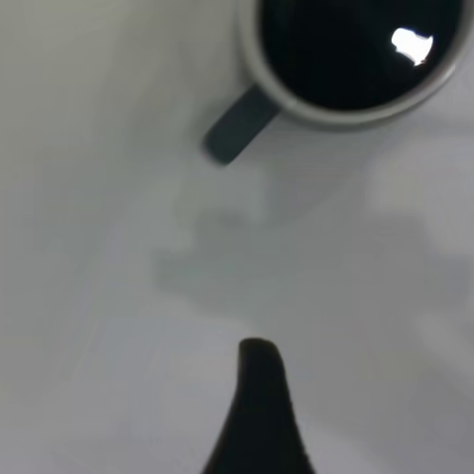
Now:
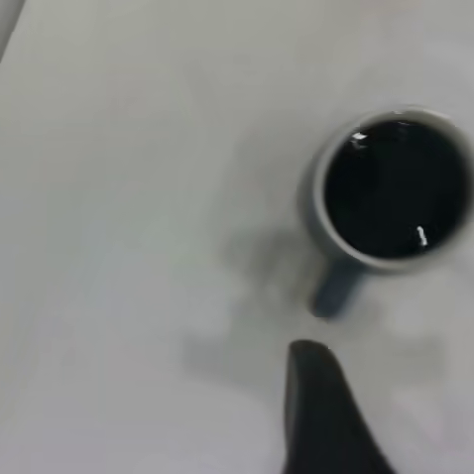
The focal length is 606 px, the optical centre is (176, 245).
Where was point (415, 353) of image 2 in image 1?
out of view
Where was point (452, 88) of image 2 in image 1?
out of view
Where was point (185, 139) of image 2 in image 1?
out of view
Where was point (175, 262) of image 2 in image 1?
out of view
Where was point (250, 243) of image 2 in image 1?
out of view
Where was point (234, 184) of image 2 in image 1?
out of view
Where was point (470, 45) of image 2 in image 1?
out of view
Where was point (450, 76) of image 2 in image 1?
out of view
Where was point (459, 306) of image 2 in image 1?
out of view
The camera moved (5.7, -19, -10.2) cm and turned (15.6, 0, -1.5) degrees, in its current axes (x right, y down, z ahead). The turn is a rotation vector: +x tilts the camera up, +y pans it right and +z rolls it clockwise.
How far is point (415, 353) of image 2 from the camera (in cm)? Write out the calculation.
Same point in image 1: out of view, so can't triangulate
Depth by eye ≈ 39.1 cm
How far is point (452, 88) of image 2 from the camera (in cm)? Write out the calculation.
Same point in image 1: out of view, so can't triangulate
Depth by eye ≈ 38.8 cm
